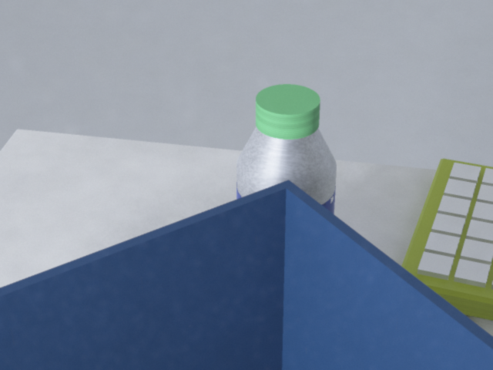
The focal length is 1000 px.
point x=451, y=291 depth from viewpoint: 51 cm
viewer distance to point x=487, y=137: 203 cm
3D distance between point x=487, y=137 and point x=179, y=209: 153 cm
